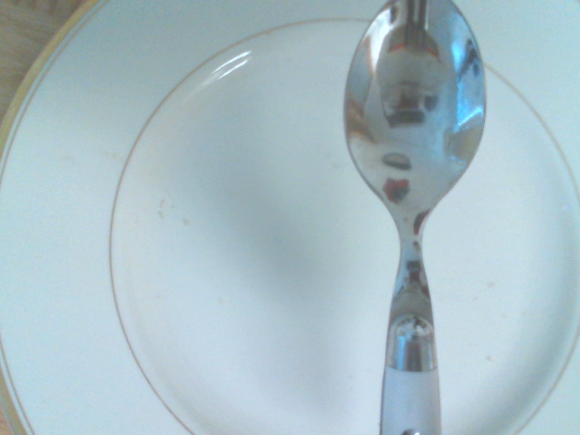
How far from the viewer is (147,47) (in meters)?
0.211

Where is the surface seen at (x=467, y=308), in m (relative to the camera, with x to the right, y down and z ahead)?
(0.073, 0.040, 0.231)

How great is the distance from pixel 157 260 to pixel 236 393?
2.38 inches

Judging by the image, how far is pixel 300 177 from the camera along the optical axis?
22.7cm

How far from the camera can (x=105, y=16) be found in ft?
0.685

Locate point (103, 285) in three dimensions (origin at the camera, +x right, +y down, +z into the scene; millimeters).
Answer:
(-69, 27, 205)

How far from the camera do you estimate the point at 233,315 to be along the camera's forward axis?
0.721 ft

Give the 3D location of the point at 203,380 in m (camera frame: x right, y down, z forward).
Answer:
(-0.034, 0.065, 0.213)

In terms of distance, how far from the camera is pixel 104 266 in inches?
8.12

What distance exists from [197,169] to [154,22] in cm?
5.8

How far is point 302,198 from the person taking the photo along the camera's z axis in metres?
0.226

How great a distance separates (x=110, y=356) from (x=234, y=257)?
2.31 inches

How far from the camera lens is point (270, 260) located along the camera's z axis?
224mm

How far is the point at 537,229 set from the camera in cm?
23.3

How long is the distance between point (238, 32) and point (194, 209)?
0.236ft

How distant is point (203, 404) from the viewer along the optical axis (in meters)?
0.211

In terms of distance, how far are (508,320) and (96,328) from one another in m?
0.164

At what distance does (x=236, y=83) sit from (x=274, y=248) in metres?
0.068
